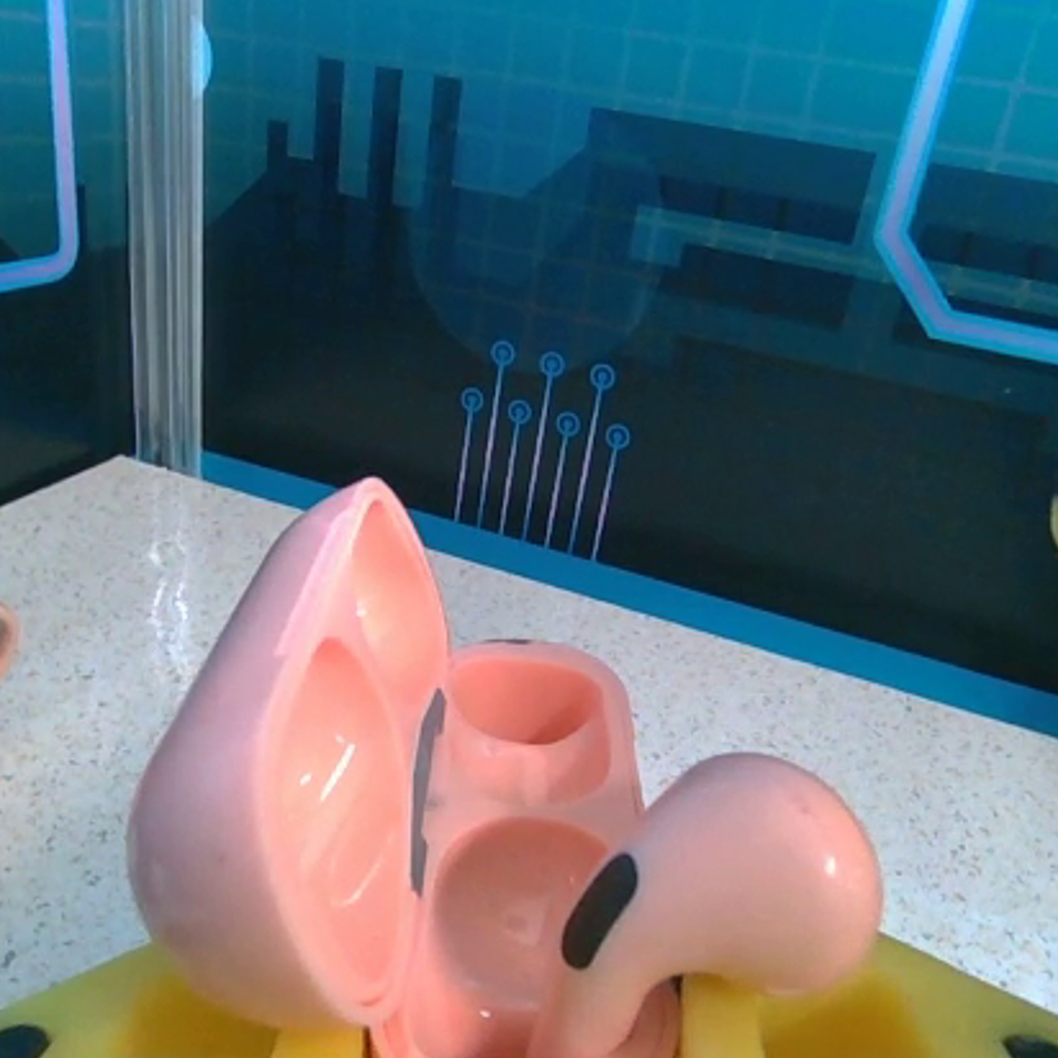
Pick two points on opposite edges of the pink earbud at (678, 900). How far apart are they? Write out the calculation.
Physical span ~ 2.0 cm
Edge pixels: (564, 937), (870, 840)
Apparent span = sqrt((870 - 564)**2 + (937 - 840)**2) = 321 px
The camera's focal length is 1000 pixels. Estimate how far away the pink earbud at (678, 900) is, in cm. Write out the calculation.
Distance from the camera = focal length * physical span / apparent span = 1000 * 2.0 / 321 = 6.2 cm
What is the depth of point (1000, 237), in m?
0.567
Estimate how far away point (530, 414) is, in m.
0.712
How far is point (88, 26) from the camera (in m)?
0.646
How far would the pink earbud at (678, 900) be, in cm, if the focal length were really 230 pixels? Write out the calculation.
Distance from the camera = focal length * physical span / apparent span = 230 * 2.0 / 321 = 1.4 cm
